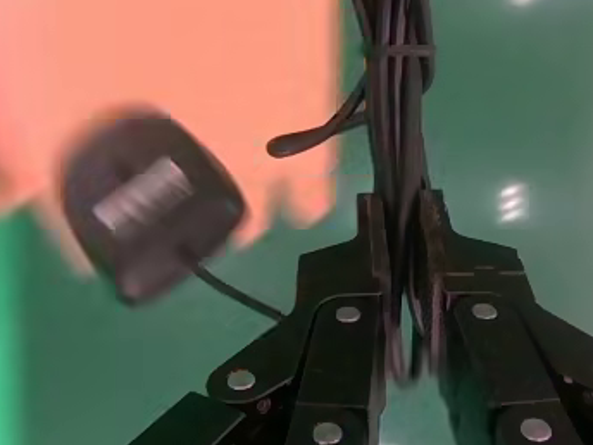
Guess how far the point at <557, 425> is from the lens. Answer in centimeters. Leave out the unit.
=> 8.8
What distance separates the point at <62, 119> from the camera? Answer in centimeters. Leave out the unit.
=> 46.5
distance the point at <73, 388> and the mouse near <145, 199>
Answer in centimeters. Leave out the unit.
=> 14.0
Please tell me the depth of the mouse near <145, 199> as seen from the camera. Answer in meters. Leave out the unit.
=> 0.471
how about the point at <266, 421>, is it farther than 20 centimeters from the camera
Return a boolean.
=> false
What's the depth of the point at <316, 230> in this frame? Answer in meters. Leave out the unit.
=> 0.639
